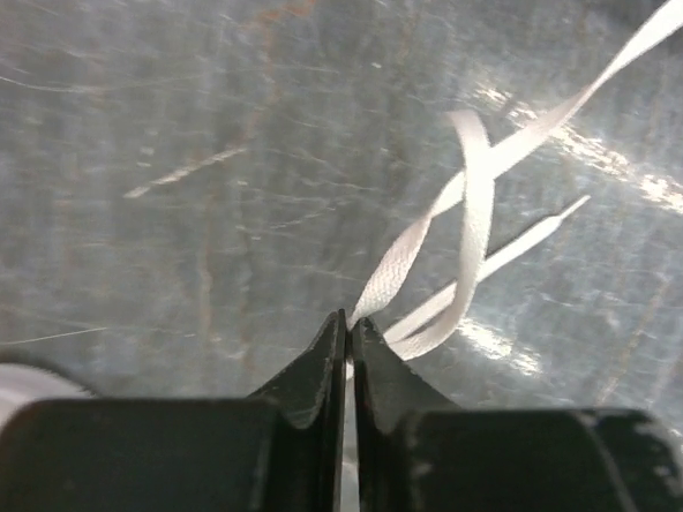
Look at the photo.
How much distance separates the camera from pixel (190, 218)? 23.7 centimetres or so.
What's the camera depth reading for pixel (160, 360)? It's about 25.2 centimetres away.
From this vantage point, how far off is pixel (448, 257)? Depth: 22.7 centimetres.
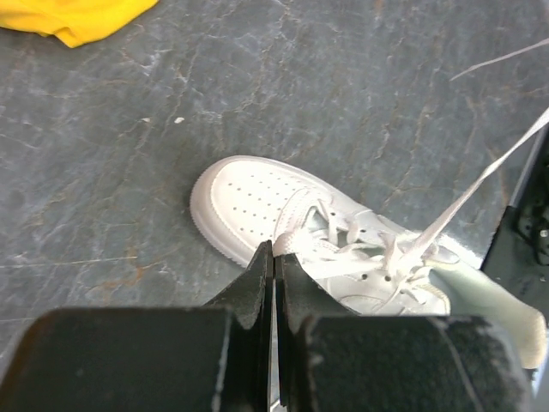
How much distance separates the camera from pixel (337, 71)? 35.7 centimetres or so.
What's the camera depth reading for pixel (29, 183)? It's about 25.3 centimetres away.
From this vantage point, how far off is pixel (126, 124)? Depth: 28.1 centimetres.
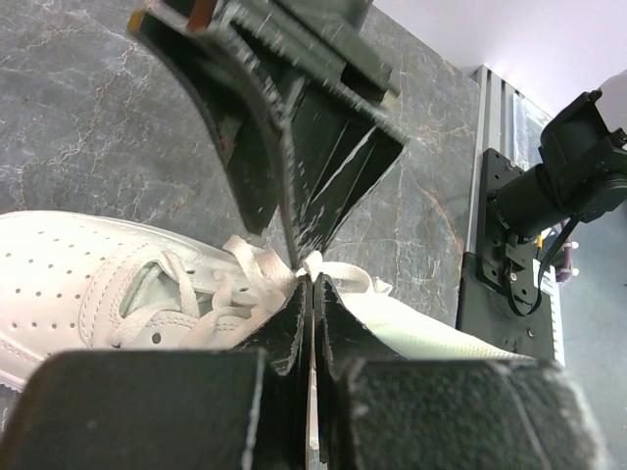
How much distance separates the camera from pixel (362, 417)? 3.1 centimetres or so.
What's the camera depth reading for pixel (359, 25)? It's about 15.9 centimetres away.
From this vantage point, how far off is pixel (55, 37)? Depth: 27.6 centimetres.
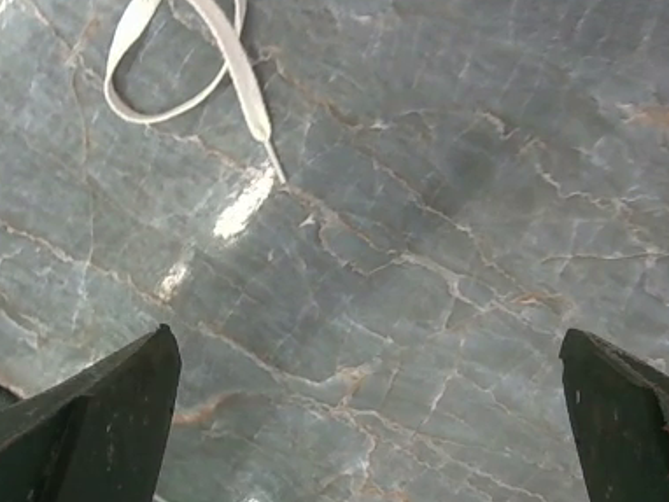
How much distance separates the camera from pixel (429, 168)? 26.0 centimetres or so.
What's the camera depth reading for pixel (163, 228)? It's about 27.4 centimetres away.
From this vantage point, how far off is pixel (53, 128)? Depth: 26.0 centimetres.
